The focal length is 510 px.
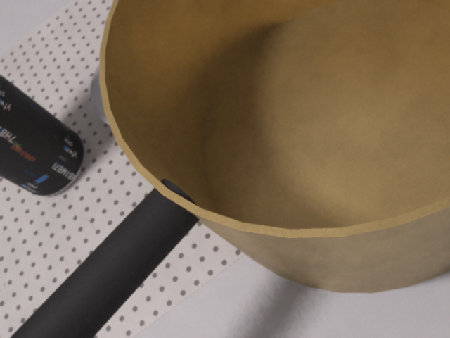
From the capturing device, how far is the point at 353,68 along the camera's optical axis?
1.030ft

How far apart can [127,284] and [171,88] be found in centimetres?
14.1

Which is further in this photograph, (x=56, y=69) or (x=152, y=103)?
(x=56, y=69)

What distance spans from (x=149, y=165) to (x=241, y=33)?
0.503 ft

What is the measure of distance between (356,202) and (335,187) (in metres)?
0.015

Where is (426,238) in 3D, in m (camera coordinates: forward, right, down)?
(0.181, 0.072, 0.025)

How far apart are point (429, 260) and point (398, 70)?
13.2 cm

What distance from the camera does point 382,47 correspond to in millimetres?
313

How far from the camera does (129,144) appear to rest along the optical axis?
0.211 metres

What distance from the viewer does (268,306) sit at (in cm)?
27.8

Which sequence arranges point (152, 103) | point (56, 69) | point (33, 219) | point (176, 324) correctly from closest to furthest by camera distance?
1. point (152, 103)
2. point (176, 324)
3. point (33, 219)
4. point (56, 69)

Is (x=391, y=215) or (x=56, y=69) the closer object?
(x=391, y=215)

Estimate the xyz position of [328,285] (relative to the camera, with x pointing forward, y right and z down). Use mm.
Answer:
(252, 51, 58)

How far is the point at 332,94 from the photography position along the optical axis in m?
0.312

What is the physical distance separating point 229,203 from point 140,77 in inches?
3.65

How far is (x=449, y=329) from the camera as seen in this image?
24.5 centimetres

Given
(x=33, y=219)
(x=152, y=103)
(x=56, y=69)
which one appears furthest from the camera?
(x=56, y=69)

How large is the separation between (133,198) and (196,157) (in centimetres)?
5.5

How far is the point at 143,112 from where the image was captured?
256 mm

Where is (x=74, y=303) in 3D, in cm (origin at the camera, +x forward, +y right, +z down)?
(17.7, -5.2, 4.6)

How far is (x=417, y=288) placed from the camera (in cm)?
25.7

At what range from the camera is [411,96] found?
0.294m
